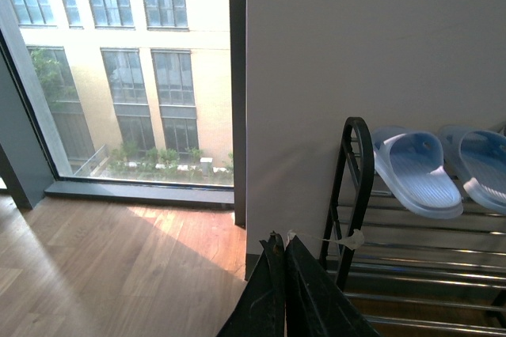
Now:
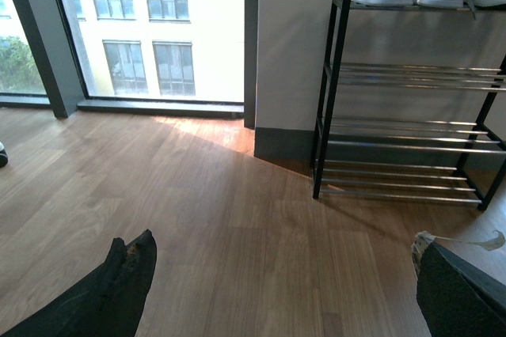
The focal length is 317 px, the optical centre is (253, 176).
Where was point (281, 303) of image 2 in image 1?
hidden
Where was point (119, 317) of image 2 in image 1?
on the gripper
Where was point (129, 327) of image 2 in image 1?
on the gripper
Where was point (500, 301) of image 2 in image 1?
on the gripper
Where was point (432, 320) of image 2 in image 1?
on the gripper
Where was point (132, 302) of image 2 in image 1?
on the gripper
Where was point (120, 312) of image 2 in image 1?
on the gripper
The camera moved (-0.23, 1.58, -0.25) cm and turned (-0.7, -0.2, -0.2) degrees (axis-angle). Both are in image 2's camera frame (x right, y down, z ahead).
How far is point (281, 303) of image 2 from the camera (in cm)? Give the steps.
In image 1: hidden, so can't triangulate
Depth ≈ 66.2 cm
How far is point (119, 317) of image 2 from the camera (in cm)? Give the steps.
In image 1: it moves with the camera, so can't triangulate
Depth ≈ 7.7 cm
